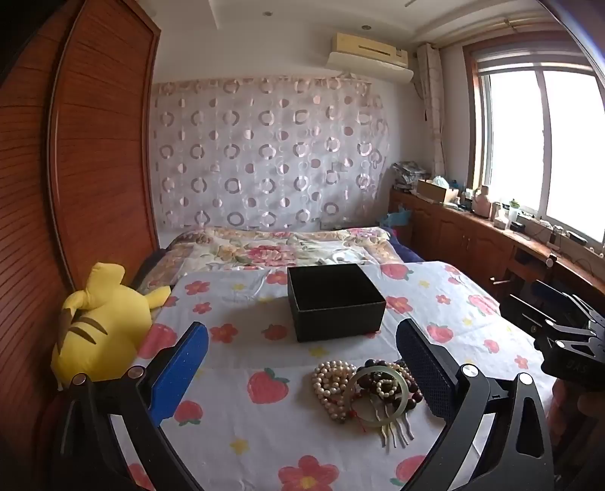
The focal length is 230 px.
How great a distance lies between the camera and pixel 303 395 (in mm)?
233

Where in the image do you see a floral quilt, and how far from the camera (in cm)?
(284, 246), 135.9 cm

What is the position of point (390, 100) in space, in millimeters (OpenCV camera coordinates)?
(902, -1607, 1867)

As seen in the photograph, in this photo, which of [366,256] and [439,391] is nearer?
[439,391]

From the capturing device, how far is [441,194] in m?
1.60

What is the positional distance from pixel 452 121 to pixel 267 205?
2.02m

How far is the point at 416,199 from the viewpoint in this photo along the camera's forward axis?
6.117 feet

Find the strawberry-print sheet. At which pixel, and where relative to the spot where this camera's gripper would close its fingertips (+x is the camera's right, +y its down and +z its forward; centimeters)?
(242, 416), offset (-6.4, 13.6, 7.1)

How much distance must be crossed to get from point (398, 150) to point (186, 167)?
2.11 m

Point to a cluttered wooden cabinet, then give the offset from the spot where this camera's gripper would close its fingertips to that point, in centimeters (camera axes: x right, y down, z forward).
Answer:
(492, 234), offset (119.6, -17.5, 96.8)

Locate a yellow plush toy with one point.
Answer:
(102, 325)

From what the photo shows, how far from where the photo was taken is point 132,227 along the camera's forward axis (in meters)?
0.92

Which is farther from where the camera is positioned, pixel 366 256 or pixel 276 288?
pixel 366 256

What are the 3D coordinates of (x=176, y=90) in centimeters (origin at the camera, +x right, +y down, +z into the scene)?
(-116.8, -155.3, 150.5)

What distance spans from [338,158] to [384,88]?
964mm

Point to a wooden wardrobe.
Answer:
(95,151)

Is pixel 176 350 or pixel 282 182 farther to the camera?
pixel 282 182

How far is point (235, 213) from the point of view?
6.941ft

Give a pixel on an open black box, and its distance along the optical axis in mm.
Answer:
(335,300), 405 mm

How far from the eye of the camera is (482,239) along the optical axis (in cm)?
118.5

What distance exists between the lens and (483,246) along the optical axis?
3.849 feet

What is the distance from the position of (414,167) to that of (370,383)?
7.919ft

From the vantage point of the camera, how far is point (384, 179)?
2203 millimetres
